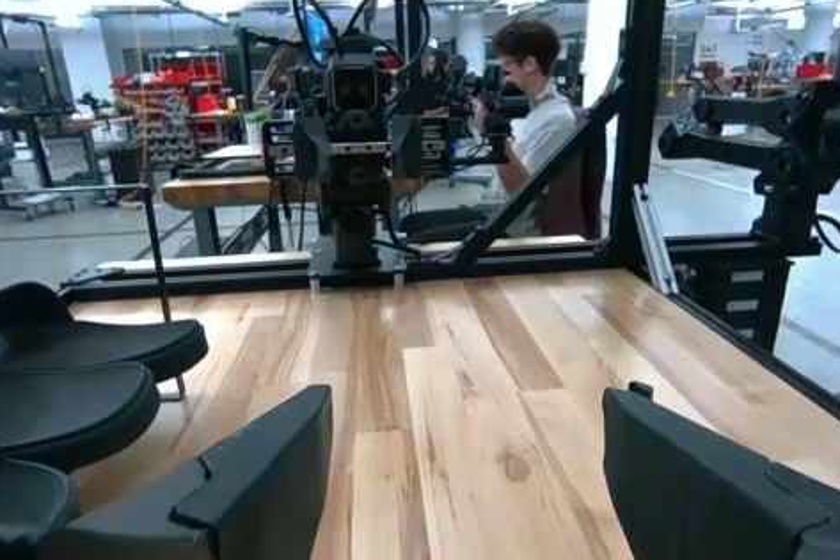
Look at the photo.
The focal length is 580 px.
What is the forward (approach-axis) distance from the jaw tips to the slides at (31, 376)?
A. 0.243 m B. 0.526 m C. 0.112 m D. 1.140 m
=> A
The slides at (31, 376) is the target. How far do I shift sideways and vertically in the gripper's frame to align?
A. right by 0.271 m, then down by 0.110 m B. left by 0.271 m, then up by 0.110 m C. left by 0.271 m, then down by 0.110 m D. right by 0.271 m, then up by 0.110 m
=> C
